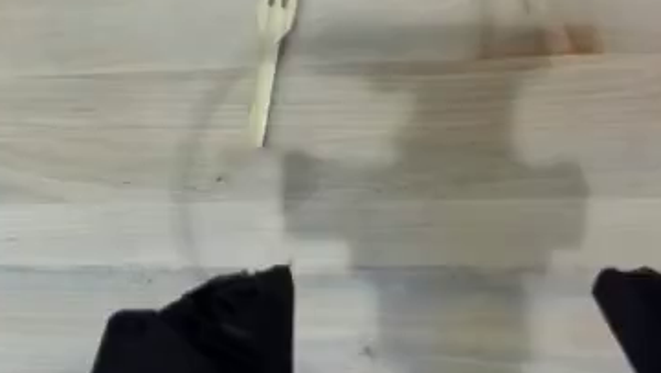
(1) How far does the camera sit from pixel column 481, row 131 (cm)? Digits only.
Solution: 44.8
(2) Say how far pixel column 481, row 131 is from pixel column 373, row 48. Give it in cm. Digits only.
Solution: 8.9
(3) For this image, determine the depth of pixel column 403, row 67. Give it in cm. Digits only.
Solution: 44.7
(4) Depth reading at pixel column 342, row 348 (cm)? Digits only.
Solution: 47.0
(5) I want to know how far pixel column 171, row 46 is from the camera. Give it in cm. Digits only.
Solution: 45.7
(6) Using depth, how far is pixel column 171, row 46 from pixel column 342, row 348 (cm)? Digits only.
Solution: 24.0
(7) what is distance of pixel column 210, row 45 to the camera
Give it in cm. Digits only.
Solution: 45.5
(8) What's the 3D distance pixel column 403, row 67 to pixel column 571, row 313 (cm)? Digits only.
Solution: 20.0
